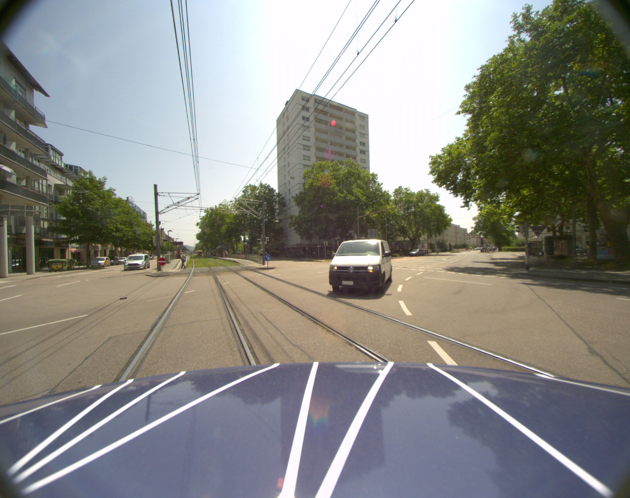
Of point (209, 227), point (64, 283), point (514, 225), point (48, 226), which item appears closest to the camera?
point (64, 283)

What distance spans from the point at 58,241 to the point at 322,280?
4449cm

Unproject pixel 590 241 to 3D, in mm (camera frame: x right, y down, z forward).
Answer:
(25985, -660, 20724)

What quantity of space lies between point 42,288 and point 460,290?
22006 mm

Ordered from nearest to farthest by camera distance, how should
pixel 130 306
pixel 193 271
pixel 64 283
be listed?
pixel 130 306, pixel 64 283, pixel 193 271

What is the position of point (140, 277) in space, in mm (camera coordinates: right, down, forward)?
(-13154, 2153, 16773)

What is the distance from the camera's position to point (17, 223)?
84.8ft

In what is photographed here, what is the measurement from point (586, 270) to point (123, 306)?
23.9 metres

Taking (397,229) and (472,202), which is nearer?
(472,202)

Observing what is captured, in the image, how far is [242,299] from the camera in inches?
302

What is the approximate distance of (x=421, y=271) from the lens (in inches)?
578

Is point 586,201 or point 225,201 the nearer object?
point 586,201

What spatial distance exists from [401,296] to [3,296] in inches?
736

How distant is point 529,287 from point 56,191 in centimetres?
5416

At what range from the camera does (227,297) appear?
323 inches

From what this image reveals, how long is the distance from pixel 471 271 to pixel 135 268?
102ft

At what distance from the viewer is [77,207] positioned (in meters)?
29.4

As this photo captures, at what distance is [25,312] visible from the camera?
7.33 m

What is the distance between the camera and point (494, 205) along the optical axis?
30455 millimetres

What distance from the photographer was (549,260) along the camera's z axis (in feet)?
74.4

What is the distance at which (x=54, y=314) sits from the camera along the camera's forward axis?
6807 millimetres

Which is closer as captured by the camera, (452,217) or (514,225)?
(514,225)

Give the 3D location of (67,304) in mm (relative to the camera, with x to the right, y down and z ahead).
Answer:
(-9191, 2059, 8267)
